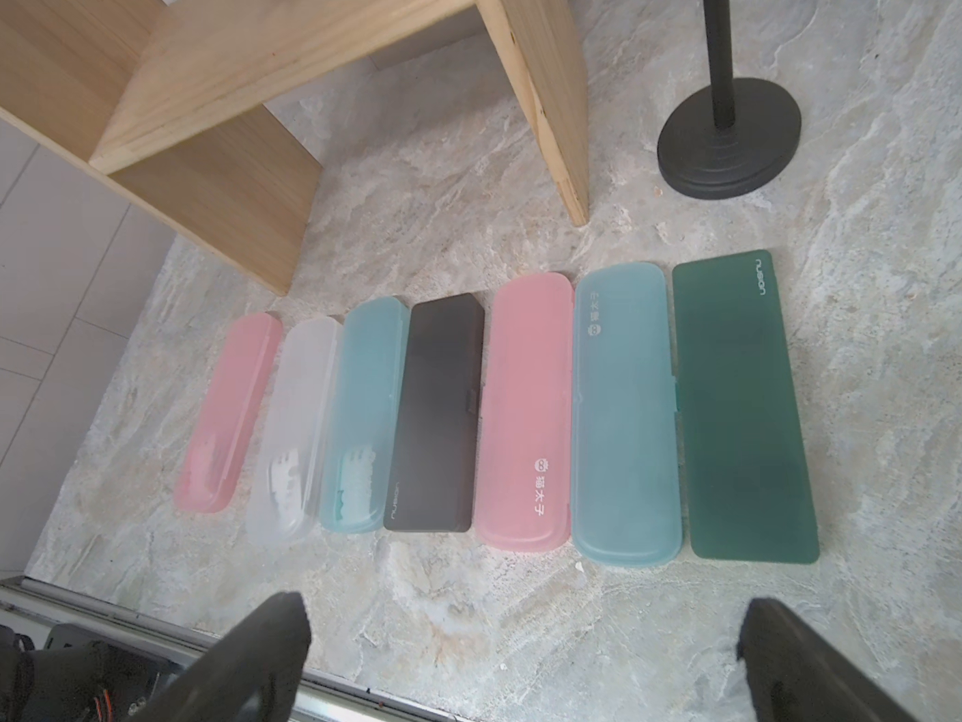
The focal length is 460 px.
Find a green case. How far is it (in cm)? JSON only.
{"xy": [748, 478], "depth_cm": 28.8}
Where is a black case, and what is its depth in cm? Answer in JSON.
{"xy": [434, 455], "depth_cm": 38.4}
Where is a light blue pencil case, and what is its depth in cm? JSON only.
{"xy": [375, 333], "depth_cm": 47.2}
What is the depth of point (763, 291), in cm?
32.1
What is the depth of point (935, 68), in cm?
35.1
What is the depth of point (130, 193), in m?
0.42
